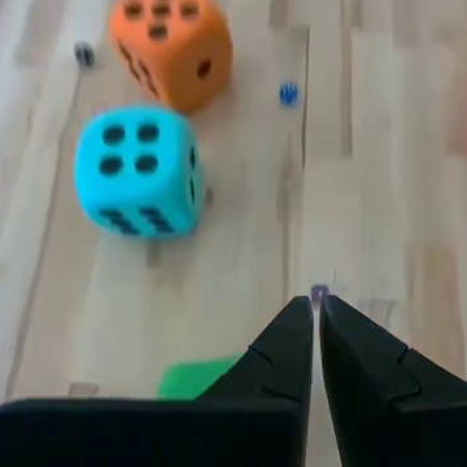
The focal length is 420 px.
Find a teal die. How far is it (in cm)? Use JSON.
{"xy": [136, 171], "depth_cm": 29.6}
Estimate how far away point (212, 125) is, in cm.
40.0
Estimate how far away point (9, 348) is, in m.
0.33
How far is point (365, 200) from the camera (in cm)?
37.3
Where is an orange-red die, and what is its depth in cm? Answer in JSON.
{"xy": [171, 48], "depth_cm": 33.5}
